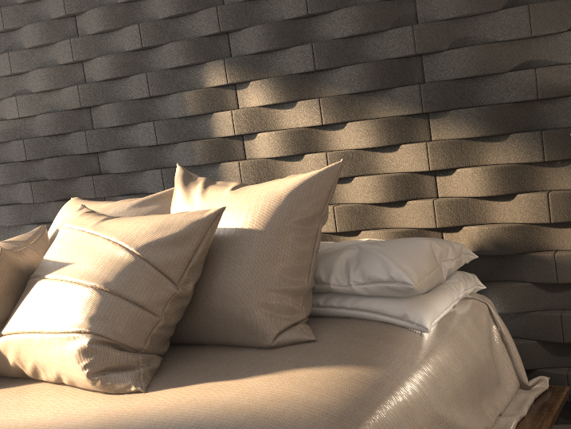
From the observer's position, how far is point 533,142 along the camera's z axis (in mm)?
2132

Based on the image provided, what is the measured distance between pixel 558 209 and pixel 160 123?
1.66m

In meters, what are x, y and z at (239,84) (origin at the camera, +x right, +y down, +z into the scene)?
(-0.18, -0.51, 2.78)

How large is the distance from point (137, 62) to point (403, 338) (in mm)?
1752

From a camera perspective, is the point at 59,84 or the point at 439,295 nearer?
the point at 439,295

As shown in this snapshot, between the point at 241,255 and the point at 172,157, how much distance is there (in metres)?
1.15

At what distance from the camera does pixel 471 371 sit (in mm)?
1928

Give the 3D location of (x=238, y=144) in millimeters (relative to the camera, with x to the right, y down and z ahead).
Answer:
(-181, -277, 2836)

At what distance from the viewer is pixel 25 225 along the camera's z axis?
11.8 ft

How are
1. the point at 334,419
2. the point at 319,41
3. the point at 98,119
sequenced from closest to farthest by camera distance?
the point at 334,419 < the point at 319,41 < the point at 98,119

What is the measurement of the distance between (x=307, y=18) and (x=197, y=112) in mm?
607

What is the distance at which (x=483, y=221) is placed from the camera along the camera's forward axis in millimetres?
2308

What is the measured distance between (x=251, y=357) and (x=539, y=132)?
1.11 m

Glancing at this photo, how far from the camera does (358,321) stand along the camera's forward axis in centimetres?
206

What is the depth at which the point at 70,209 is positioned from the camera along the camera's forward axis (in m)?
2.58

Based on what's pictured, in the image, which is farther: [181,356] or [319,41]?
[319,41]

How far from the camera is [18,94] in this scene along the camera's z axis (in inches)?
137

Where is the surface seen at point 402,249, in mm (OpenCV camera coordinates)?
(353, 109, 2109)

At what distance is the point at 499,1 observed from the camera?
2128 mm

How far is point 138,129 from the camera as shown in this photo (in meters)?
3.09

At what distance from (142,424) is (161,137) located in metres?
1.62

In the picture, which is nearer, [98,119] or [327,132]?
[327,132]

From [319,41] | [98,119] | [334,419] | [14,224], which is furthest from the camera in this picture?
[14,224]
